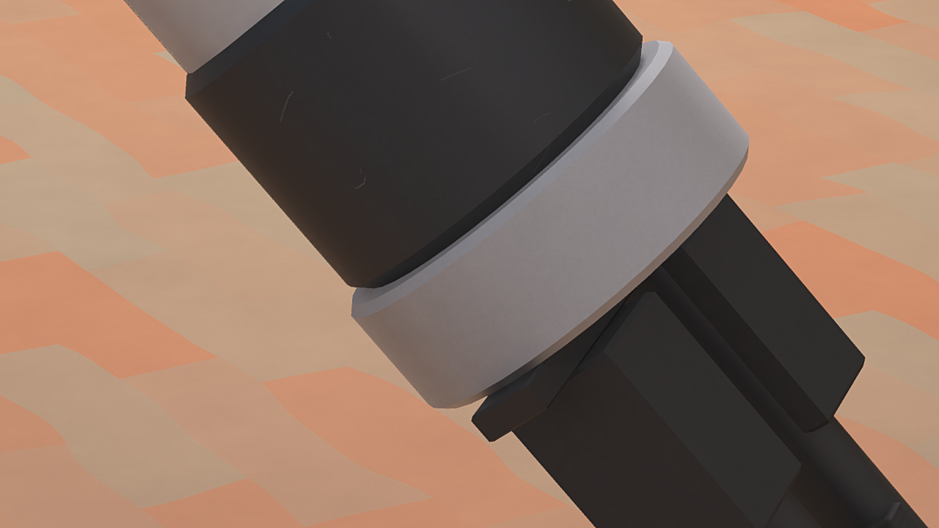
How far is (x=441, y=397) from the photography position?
0.544 metres

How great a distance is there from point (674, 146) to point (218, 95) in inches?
3.17

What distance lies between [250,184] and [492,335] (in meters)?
0.829

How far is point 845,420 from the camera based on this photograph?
111.5 cm

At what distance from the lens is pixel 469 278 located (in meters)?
0.523

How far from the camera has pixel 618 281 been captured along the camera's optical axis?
0.521m

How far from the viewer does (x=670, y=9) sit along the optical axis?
1.632m

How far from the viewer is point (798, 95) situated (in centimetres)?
149.0

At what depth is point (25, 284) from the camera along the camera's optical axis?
1.226 m

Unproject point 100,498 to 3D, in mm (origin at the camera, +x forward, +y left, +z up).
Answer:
(1038, 127, -81)

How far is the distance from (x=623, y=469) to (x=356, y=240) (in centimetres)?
6.3

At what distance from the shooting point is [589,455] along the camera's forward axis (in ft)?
1.781

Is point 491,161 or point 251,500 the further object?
point 251,500

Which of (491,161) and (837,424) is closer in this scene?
(491,161)

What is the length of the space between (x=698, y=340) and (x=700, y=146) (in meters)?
0.048

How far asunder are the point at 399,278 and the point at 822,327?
8.9 cm

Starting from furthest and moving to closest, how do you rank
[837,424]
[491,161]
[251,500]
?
1. [251,500]
2. [837,424]
3. [491,161]

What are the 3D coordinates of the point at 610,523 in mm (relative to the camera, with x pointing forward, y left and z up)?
(549, -26, -47)

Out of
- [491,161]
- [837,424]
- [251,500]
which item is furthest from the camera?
[251,500]

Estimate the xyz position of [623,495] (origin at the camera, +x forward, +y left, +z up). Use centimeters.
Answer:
(54.4, -2.8, -4.2)

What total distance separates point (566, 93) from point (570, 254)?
28 mm

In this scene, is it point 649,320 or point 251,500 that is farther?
point 251,500

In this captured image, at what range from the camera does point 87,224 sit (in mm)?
1294
